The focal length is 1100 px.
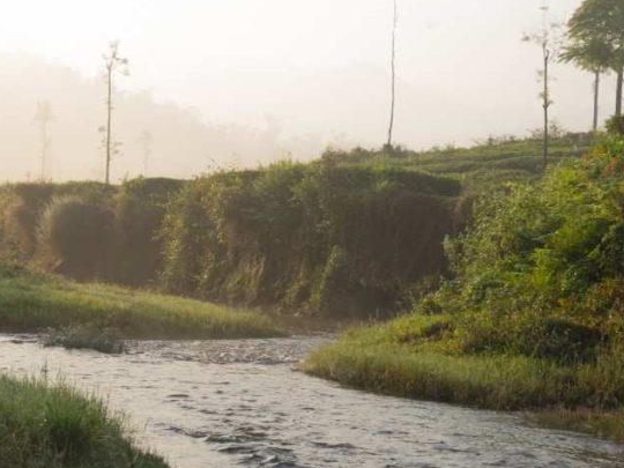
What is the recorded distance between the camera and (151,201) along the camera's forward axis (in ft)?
174

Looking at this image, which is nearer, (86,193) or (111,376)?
(111,376)

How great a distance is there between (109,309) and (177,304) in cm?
440

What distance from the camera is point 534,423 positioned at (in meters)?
18.1

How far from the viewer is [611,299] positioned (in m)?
22.9

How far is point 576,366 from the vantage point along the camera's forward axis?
68.6 ft

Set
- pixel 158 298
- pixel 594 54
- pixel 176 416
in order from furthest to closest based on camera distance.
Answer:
pixel 594 54 > pixel 158 298 > pixel 176 416

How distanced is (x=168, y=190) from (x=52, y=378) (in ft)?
111

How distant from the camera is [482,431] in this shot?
1694 cm

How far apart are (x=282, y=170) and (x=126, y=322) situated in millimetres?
14676

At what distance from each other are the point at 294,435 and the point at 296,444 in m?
0.74

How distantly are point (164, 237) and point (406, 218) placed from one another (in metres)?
14.5

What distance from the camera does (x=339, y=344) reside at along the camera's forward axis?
27.2 meters

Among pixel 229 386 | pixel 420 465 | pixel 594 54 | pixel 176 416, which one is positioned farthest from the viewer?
pixel 594 54

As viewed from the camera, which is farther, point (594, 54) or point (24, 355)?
point (594, 54)

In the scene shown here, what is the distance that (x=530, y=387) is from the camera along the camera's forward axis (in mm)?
20002

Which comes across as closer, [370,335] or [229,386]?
[229,386]

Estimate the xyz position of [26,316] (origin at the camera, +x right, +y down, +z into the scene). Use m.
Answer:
(-8.79, 2.52, 33.11)

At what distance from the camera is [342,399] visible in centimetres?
1997

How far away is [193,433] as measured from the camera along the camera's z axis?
52.1 feet

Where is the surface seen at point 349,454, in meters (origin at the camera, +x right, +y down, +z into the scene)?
(0.50, 2.93, 14.56)

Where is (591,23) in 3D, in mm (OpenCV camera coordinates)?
(15942, -12043, 65147)

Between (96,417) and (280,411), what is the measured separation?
530cm
